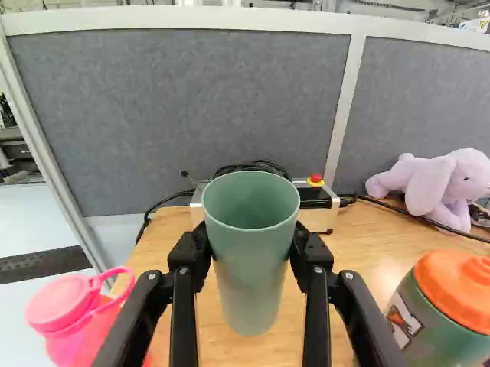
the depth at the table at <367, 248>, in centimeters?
42.0

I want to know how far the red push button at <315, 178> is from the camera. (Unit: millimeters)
485

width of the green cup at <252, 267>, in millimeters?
61

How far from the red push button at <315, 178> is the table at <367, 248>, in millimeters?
203

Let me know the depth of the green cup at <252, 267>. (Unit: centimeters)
13.3

